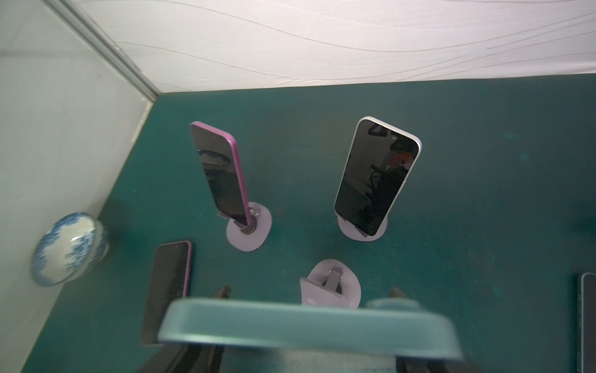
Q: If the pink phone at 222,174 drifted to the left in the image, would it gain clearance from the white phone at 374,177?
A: yes
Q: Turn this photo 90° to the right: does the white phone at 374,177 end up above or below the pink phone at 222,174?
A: below
